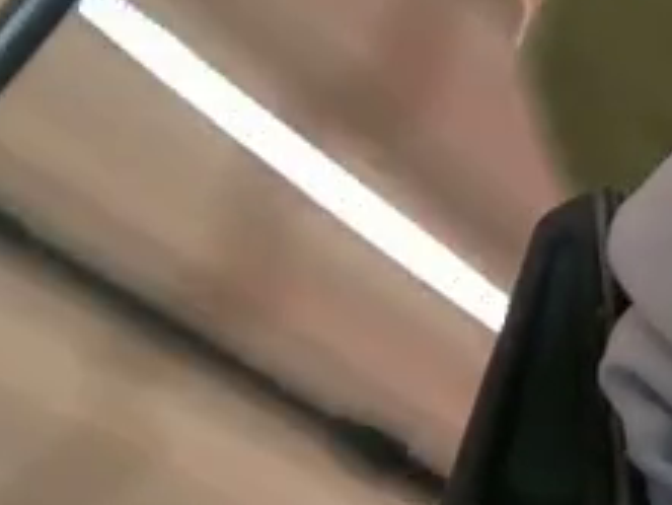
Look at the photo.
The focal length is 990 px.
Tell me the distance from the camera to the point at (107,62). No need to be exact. approx. 27 inches
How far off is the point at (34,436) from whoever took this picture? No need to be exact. approx. 32 inches
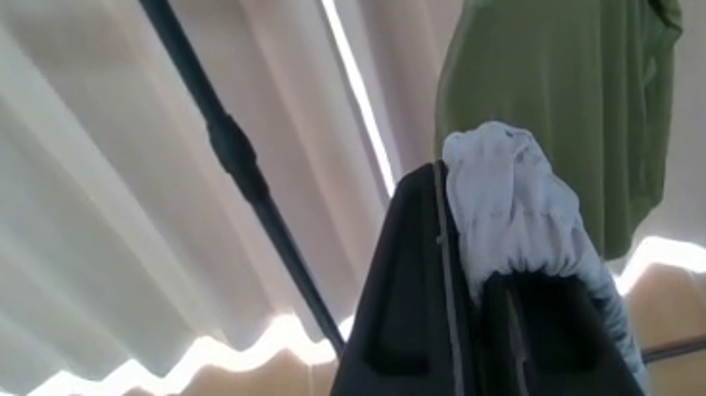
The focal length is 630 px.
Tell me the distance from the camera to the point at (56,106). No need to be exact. approx. 32 inches
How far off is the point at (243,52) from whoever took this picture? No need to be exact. approx. 30 inches
